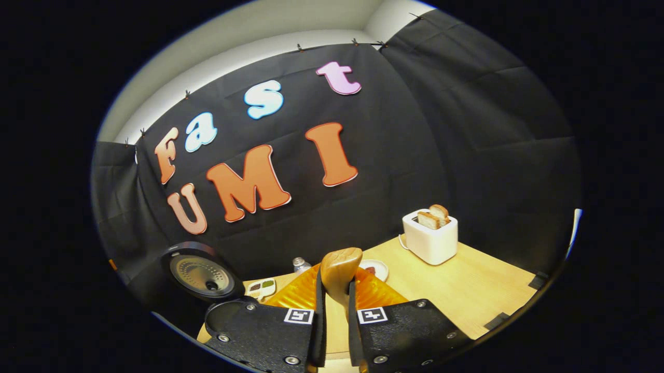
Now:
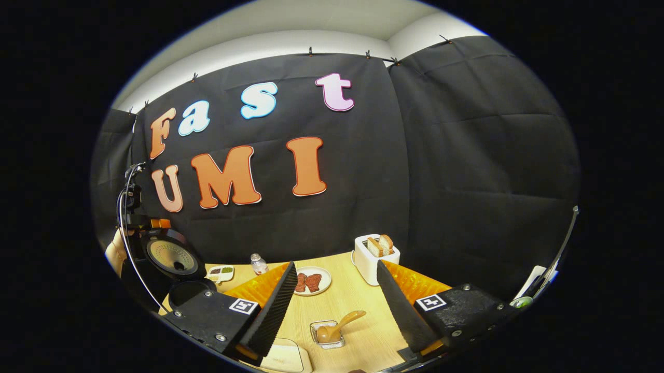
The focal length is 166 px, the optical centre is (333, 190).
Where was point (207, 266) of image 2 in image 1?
[246, 283]
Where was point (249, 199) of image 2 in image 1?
[278, 201]
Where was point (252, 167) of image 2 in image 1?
[274, 165]
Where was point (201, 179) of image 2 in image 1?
[221, 191]
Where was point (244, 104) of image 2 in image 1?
[249, 106]
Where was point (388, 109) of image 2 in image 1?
[394, 86]
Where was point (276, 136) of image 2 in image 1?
[292, 129]
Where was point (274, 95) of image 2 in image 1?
[278, 91]
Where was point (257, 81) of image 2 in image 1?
[257, 82]
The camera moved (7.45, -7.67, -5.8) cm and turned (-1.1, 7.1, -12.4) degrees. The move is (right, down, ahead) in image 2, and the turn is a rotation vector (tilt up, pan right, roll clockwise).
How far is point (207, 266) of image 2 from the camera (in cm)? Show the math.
Same point in image 1: (246, 283)
Lens distortion: too large to triangulate
Depth by eye ~ 70.6 cm
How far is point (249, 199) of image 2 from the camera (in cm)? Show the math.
Same point in image 1: (278, 201)
Lens distortion: too large to triangulate
Depth by eye ~ 75.2 cm
